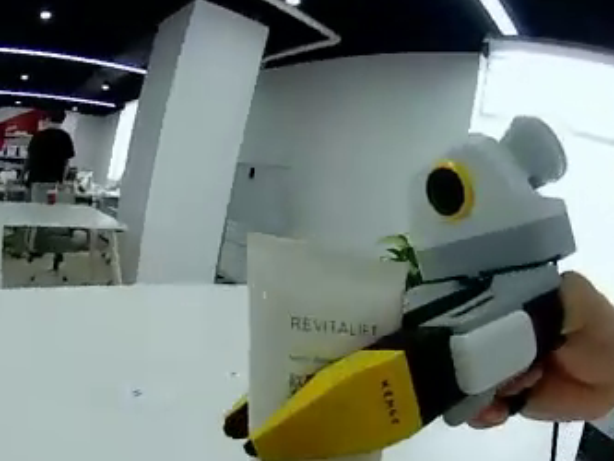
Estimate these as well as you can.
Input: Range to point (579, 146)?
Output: roughly 6.5 ft
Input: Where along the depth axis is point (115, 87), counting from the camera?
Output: roughly 17.5 ft
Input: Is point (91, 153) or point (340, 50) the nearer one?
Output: point (340, 50)
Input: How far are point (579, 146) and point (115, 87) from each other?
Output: roughly 19.5 ft
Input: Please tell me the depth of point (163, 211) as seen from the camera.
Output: roughly 8.8 ft
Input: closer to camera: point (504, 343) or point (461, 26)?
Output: point (504, 343)
